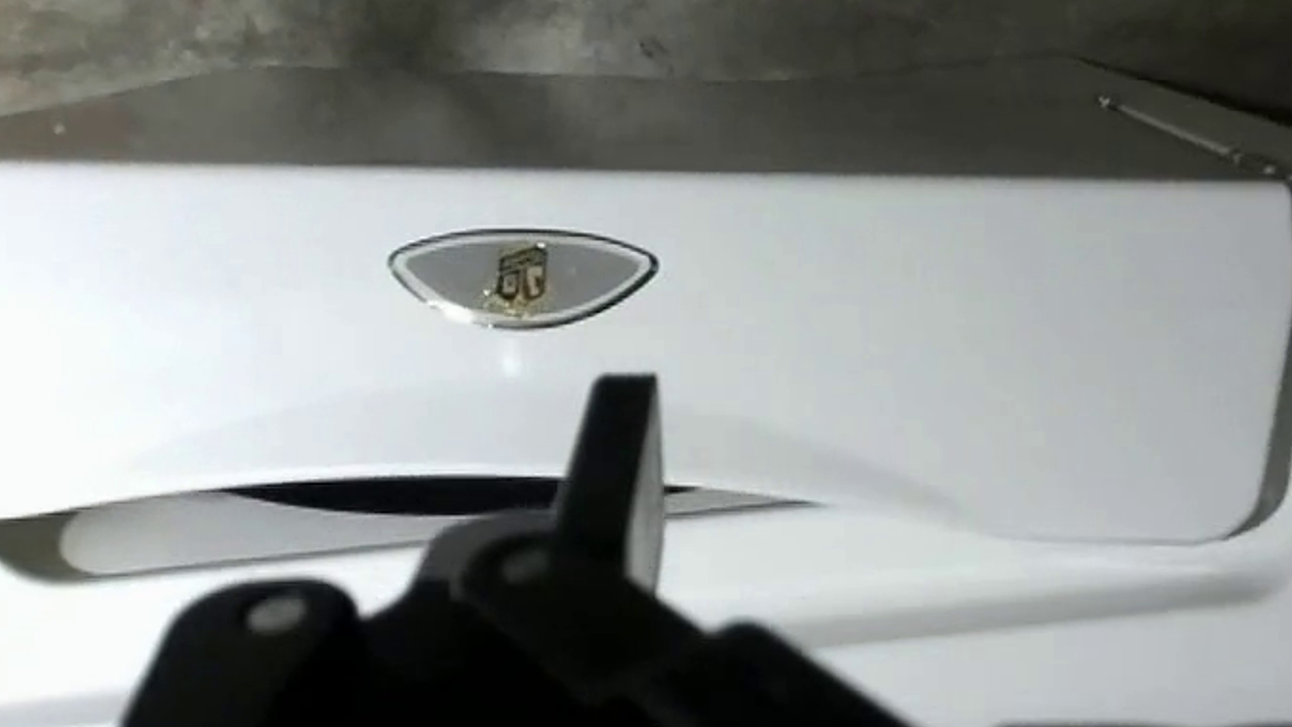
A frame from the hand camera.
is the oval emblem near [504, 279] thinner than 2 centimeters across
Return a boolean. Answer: False
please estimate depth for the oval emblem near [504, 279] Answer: 50.3 centimeters.
